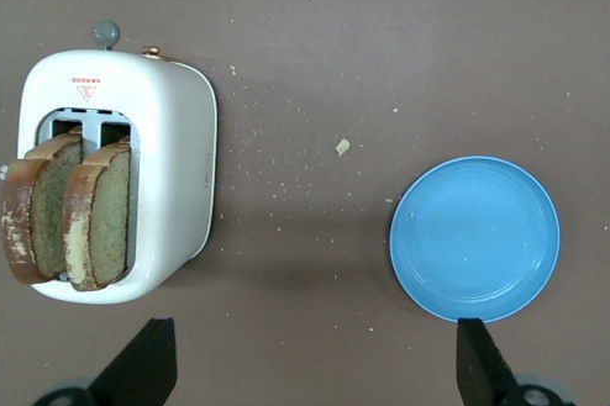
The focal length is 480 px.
Using the blue plate at (476, 227) as the baseline, is the slice farther from the camera or closer to it? closer
For the blue plate at (476, 227) to end up at the slice, does it shift right or left? left
